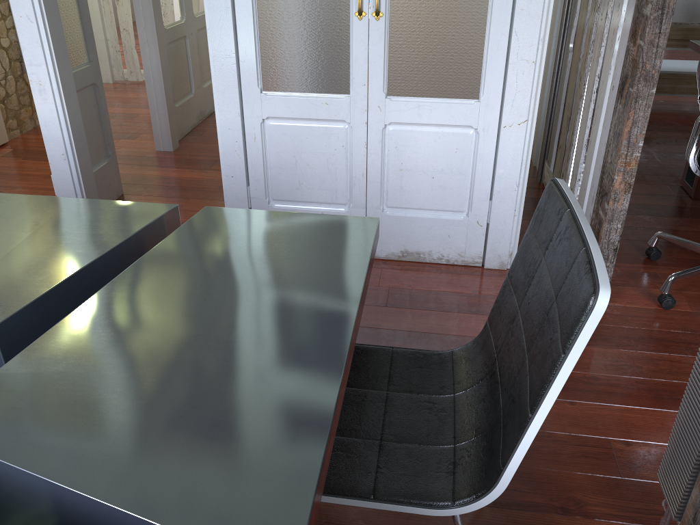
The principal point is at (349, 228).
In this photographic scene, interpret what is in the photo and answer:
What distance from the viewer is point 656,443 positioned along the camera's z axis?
1766 mm

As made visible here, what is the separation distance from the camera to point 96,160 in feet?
10.1

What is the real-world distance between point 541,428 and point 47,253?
1448mm

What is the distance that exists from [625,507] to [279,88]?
1838 millimetres

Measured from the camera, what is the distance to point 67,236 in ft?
4.92

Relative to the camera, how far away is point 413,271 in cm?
262

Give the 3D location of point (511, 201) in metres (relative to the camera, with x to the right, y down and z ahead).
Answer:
(0.66, -0.11, 2.47)

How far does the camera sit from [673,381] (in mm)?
1997

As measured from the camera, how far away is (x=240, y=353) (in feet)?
3.60

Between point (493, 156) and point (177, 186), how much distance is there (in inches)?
72.9

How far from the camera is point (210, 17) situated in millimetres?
2310

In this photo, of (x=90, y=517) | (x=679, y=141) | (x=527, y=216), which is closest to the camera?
(x=90, y=517)

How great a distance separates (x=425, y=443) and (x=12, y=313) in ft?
2.81

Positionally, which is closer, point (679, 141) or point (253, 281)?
point (253, 281)

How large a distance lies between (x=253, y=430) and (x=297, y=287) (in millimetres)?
405

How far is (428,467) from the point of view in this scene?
3.66ft

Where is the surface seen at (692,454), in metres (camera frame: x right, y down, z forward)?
(0.65, 0.43, 1.15)

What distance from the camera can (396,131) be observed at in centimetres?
243

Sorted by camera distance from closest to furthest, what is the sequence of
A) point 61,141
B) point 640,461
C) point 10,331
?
1. point 10,331
2. point 640,461
3. point 61,141

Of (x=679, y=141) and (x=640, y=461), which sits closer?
(x=640, y=461)

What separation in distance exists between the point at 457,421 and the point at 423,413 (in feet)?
0.24

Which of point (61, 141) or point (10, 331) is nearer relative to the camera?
point (10, 331)

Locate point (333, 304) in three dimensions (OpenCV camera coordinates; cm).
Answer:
(-3, 16, 124)
